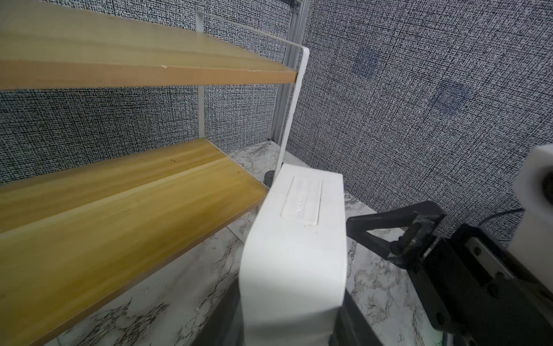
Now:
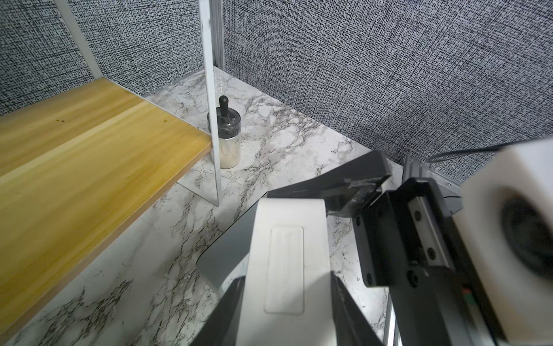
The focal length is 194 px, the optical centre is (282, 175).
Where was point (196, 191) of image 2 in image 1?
[239, 236]
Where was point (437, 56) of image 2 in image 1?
[477, 158]
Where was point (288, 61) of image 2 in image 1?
[334, 145]
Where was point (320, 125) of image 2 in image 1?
[358, 202]
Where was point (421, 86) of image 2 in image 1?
[463, 182]
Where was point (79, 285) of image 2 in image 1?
[129, 294]
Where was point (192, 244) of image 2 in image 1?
[226, 285]
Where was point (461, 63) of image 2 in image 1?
[504, 167]
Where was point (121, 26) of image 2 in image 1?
[218, 108]
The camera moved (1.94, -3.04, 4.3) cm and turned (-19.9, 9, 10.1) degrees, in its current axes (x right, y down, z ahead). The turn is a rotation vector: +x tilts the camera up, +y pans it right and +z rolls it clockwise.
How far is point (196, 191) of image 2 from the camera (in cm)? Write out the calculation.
In image 1: (239, 236)
Lens distortion: small
Without the rotation = (239, 236) rotated by (19.9, -9, -10.1) degrees = (214, 177)
Parallax in x = 214 - 196 = 18 px
Pixels from centre = 214 - 282 = -68 px
Depth = (focal length × move right - pixels from centre × move ahead) / parallax = (194 × 1.94 - (-68) × 4.3) / 18 = (376.36 - (-292.4)) / 18 = 668.76 / 18 = 37.2 cm
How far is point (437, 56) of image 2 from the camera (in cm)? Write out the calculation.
In image 1: (477, 158)
Lens distortion: small, but non-square pixels can throw off triangulation
Estimated depth ≈ 44.5 cm
